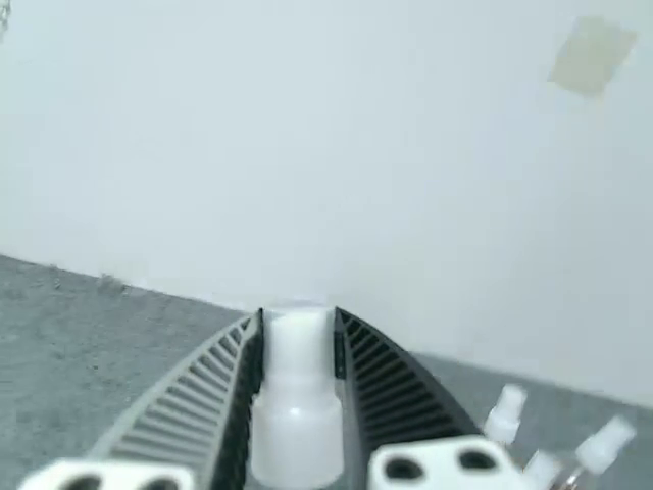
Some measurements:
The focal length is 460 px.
In terms of distance to the camera, which is greater: point (49, 426) or point (387, 129)? Answer in a sentence. That's point (387, 129).
Give the depth of point (363, 80) relative to the camera. Report lengths in m. Tell me briefly. Maybe 0.427 m.
What's farther from the viewpoint: point (360, 83) or point (28, 250)? Tell me briefly. Point (28, 250), by depth.
